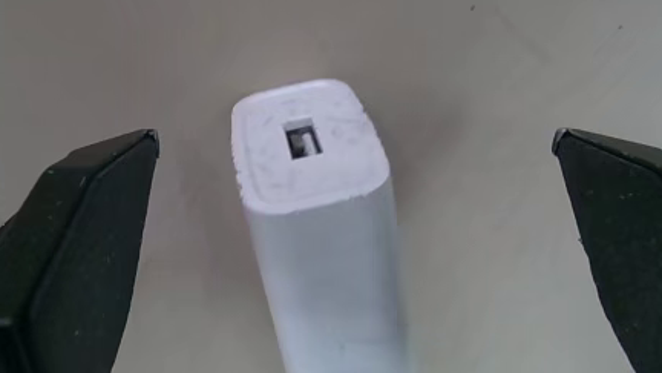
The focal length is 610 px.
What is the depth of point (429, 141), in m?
0.12
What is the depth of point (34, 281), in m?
0.06
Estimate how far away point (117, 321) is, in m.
0.08
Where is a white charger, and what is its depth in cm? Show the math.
Pixel: (310, 160)
Endpoints: (259, 264), (396, 229)
Apparent size = sqrt((396 - 259)**2 + (264 - 229)**2) = 141 px
Real size ~ 2.2 cm
Distance from the camera = focal length * real size / apparent size = 610 * 2.2 / 141 = 9.5 cm
